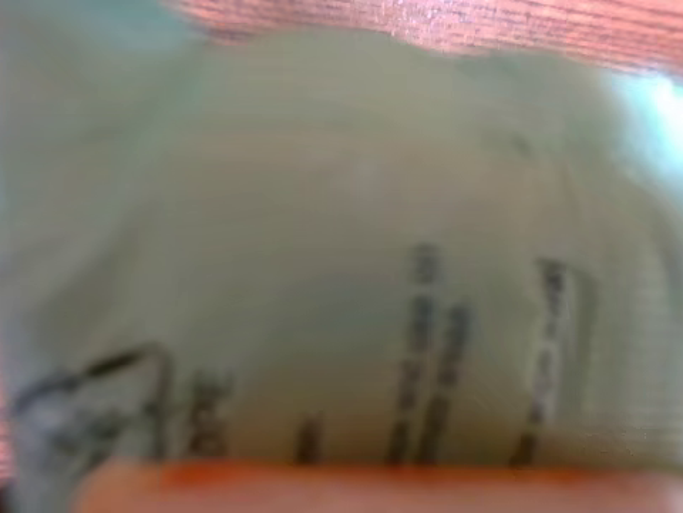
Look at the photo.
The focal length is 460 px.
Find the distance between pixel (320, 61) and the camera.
About 11.7 centimeters
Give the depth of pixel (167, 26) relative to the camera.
About 11.6 centimeters
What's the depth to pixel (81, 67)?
About 11.8 centimeters
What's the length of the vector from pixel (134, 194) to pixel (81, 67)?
About 3.2 centimeters
